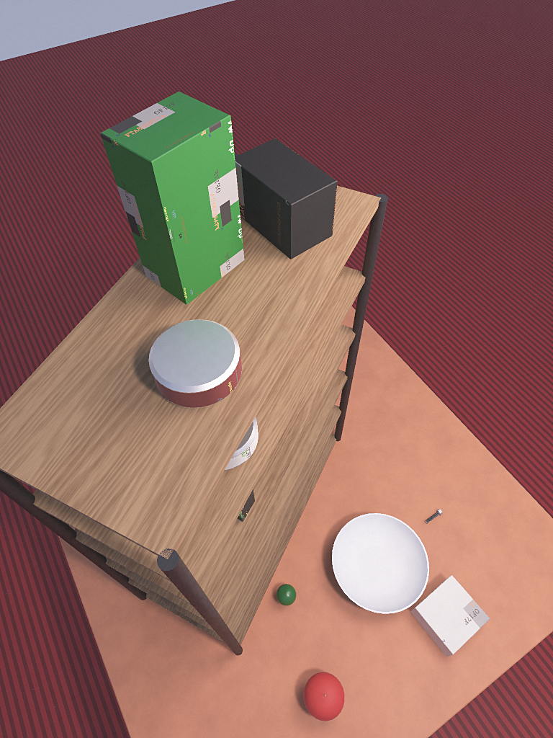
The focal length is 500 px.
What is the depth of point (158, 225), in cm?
46.5
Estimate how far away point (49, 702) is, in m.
1.445
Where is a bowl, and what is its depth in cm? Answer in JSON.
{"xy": [380, 563], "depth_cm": 103.2}
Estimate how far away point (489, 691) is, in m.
1.441
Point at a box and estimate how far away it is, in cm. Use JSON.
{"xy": [179, 192], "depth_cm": 44.3}
